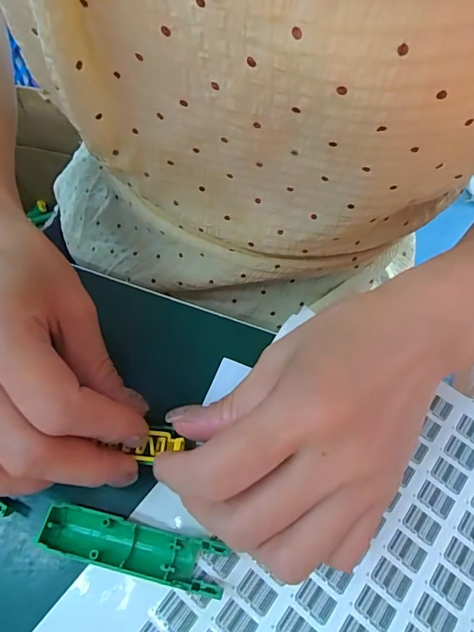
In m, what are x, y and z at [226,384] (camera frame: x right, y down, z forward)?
(-0.005, 0.035, 0.212)

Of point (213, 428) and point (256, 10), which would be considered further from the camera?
point (213, 428)

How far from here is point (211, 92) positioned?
6.25 inches

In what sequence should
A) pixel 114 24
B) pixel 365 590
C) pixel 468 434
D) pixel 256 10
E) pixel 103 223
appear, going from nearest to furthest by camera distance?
1. pixel 256 10
2. pixel 114 24
3. pixel 365 590
4. pixel 468 434
5. pixel 103 223

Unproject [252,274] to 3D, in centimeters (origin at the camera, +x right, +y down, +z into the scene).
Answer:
(1.0, -2.7, 26.9)

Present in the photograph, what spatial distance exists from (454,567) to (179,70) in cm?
22.8

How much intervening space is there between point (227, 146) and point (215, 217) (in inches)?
2.18

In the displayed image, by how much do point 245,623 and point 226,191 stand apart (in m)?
0.197

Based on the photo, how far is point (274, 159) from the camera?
19.0 cm

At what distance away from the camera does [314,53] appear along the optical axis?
0.130 meters

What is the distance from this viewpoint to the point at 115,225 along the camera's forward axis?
322 mm

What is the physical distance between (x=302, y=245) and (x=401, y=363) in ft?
0.339

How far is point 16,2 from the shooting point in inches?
5.95

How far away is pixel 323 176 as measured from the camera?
0.192 m

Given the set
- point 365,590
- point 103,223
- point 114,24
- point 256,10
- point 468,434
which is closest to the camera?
point 256,10

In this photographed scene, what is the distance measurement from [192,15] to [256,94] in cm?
3.2

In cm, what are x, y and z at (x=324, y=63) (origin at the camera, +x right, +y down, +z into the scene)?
(2.7, -7.9, 13.1)

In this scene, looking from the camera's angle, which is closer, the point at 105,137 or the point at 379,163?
the point at 379,163

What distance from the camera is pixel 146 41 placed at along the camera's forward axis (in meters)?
0.151

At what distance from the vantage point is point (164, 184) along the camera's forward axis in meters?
0.230

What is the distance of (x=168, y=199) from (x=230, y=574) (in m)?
0.190

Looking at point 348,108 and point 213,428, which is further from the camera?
point 213,428

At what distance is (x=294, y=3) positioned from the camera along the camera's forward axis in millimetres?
122
